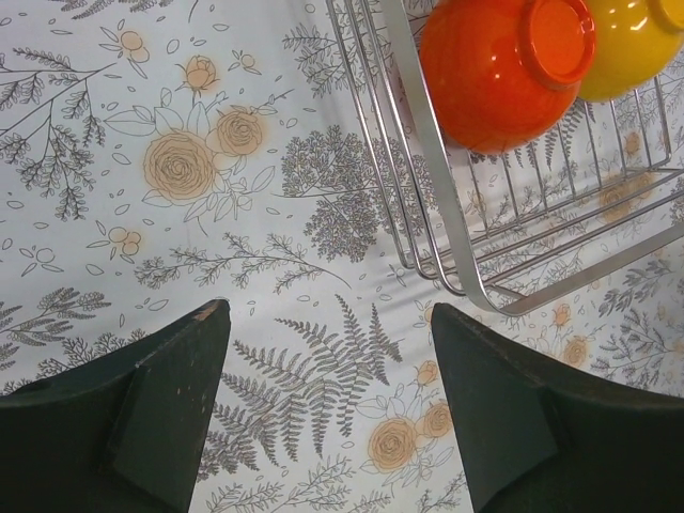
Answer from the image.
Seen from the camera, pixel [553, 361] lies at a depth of 9.1 cm.
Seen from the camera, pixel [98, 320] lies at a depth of 23.1 cm.
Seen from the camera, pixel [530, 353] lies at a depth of 9.5 cm.
